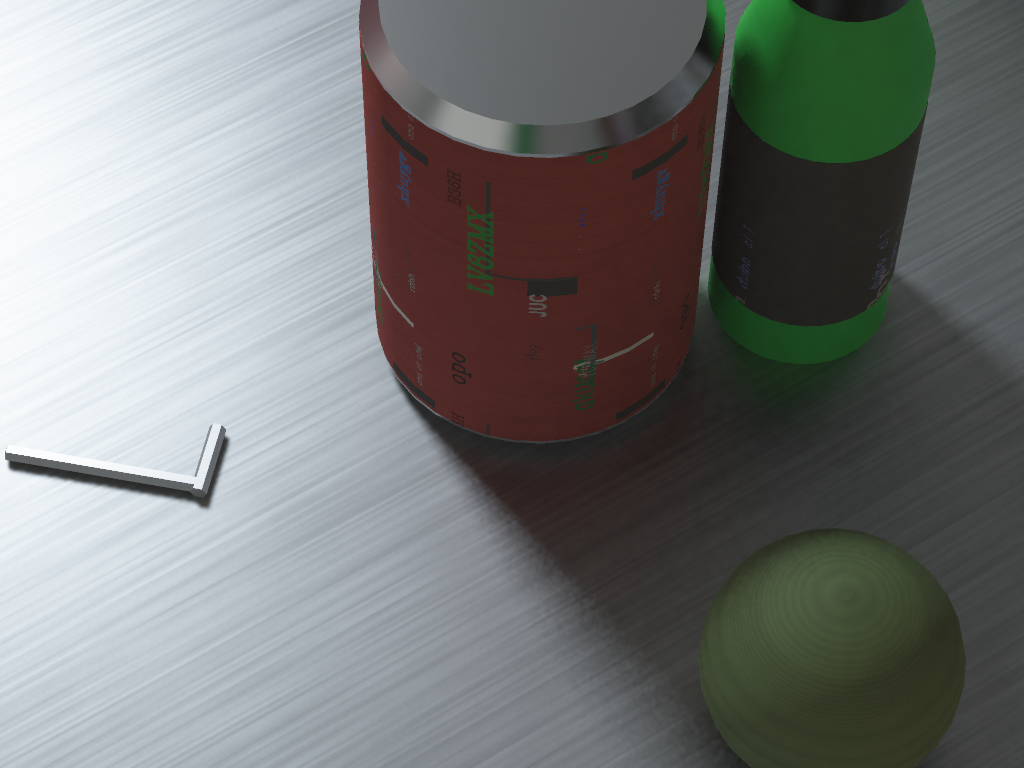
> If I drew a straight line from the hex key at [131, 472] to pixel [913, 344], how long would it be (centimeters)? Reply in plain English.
Estimated: 18.2 cm.
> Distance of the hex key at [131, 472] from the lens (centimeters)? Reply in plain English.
It's about 61.6 cm away.
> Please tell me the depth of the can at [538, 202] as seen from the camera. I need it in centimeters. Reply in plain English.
Roughly 54.9 cm from the viewpoint.
